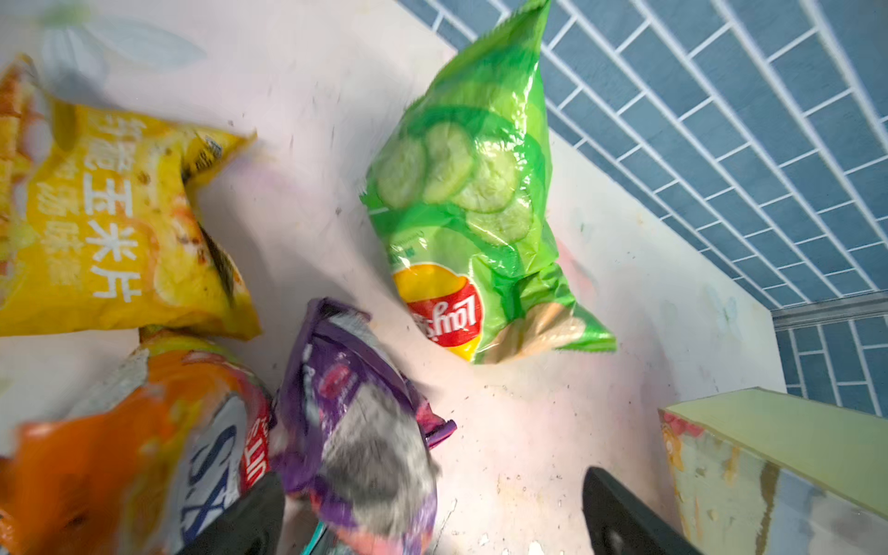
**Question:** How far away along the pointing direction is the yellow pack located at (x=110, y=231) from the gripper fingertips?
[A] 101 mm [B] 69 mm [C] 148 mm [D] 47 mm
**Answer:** [B] 69 mm

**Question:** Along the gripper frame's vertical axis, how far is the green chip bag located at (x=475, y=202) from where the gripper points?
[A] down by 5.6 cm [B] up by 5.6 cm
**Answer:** [B] up by 5.6 cm

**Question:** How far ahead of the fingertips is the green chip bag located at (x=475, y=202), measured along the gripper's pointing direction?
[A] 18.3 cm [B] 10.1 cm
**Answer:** [B] 10.1 cm

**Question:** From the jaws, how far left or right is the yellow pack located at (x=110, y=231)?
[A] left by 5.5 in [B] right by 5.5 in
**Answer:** [A] left by 5.5 in

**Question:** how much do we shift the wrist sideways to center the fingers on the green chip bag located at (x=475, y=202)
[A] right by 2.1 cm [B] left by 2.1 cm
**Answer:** [A] right by 2.1 cm

